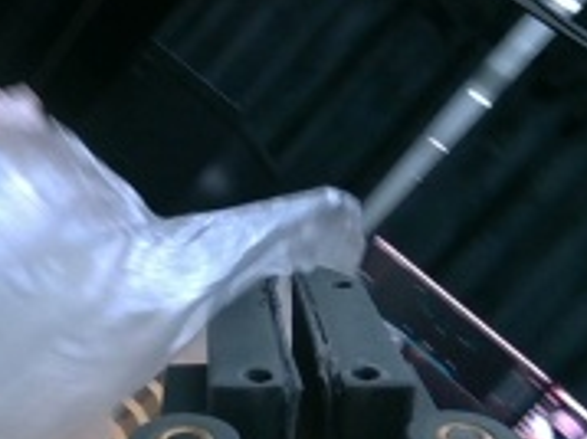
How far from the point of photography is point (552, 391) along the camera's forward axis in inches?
76.36

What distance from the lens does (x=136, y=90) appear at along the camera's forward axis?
1953mm

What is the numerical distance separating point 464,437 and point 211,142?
2012 mm

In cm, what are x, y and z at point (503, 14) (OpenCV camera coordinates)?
(61.2, -60.3, 223.3)

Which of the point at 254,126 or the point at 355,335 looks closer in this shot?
the point at 355,335

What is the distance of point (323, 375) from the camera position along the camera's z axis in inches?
3.25

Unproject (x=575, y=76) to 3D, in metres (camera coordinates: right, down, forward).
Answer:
(0.805, -0.407, 2.186)

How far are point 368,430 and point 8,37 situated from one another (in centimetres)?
152.5

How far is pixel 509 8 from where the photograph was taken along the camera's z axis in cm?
223.2

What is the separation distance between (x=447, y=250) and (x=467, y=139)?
340 mm

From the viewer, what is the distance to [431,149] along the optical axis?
2.21 m

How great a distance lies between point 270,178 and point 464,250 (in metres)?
0.61

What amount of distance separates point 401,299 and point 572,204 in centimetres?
56.9

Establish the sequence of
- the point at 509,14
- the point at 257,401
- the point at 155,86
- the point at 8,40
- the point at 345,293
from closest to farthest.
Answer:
the point at 257,401
the point at 345,293
the point at 8,40
the point at 155,86
the point at 509,14

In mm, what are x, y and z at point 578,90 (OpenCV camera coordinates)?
(814, -369, 2182)

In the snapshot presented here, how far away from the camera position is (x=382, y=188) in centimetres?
219.8

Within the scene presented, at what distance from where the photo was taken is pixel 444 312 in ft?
6.59

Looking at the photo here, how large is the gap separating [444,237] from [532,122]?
419 millimetres

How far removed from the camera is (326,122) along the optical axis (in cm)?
225.0

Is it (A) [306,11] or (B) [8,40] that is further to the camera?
(A) [306,11]

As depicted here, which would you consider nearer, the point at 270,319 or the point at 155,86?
the point at 270,319

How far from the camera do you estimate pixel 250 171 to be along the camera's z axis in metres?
2.11

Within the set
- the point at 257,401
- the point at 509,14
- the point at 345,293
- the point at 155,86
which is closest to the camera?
the point at 257,401
